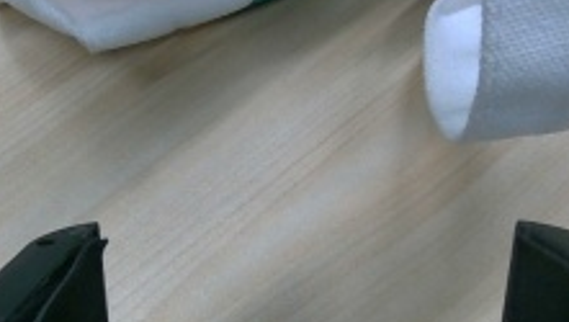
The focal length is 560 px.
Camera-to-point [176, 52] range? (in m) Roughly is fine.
Approx. 0.17 meters
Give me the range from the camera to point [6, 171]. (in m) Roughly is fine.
Approx. 0.16 meters
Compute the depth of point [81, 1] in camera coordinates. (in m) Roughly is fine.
Approx. 0.15 meters
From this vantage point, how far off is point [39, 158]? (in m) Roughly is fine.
Approx. 0.16 meters
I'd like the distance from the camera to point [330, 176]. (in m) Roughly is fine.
Approx. 0.16 meters
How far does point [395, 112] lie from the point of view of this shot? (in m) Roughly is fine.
Approx. 0.16 meters
